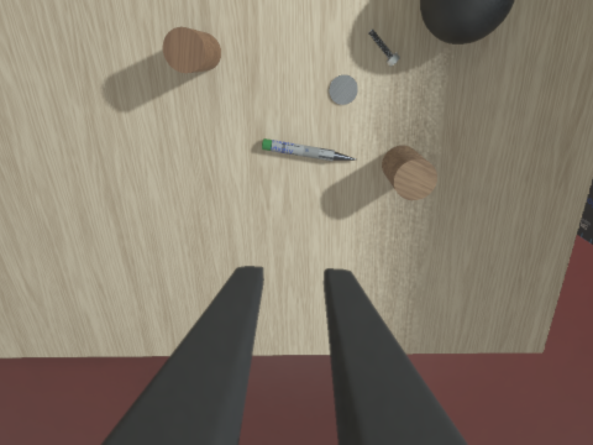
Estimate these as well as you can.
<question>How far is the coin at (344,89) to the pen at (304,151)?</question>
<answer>2.6 inches</answer>
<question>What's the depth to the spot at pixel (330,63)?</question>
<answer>13.3 inches</answer>
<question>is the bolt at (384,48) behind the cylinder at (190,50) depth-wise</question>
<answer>yes</answer>
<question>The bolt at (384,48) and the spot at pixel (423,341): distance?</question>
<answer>12.9 inches</answer>
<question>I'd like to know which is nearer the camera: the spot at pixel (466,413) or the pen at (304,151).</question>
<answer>the pen at (304,151)</answer>
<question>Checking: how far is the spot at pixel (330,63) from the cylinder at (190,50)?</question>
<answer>4.8 inches</answer>
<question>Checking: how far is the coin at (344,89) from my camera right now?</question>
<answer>13.5 inches</answer>
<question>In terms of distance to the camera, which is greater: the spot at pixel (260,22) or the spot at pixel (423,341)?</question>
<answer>the spot at pixel (423,341)</answer>
